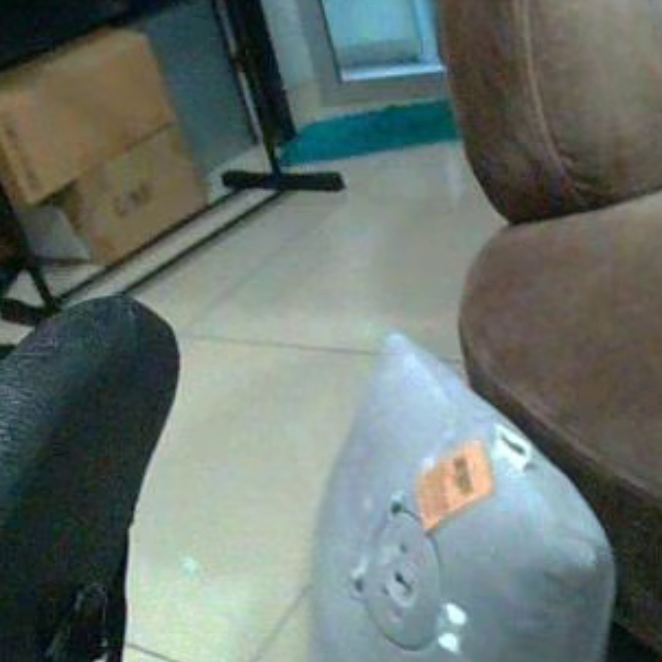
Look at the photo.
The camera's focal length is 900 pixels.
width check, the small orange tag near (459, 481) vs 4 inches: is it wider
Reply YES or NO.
NO
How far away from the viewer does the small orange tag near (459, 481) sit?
Somewhere near 0.497 meters.
